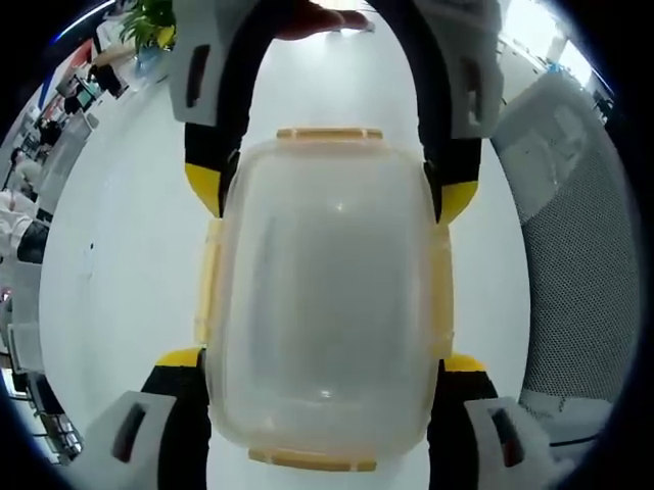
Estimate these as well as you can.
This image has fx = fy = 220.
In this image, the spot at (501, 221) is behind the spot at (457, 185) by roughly 8.8 cm.
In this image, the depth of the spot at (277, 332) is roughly 13.7 cm.
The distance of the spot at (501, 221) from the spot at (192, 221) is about 30.8 cm.
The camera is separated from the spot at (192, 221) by 18.2 cm.
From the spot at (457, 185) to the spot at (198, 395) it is 13.9 cm.
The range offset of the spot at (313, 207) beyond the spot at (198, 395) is 9.6 cm.
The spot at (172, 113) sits 25.4 cm from the camera.
